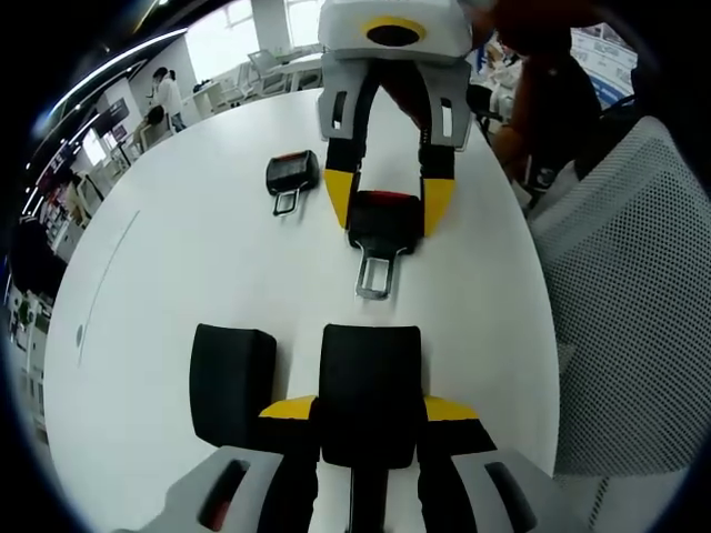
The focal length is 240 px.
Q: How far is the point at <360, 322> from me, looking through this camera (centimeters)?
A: 14.9 centimeters.
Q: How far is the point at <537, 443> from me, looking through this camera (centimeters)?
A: 9.9 centimeters.
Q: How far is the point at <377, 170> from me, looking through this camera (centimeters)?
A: 22.3 centimeters.
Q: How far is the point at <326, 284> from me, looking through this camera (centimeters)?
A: 16.3 centimeters.
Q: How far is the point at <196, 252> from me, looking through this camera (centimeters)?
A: 18.8 centimeters.
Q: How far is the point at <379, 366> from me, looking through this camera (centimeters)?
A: 10.2 centimeters.
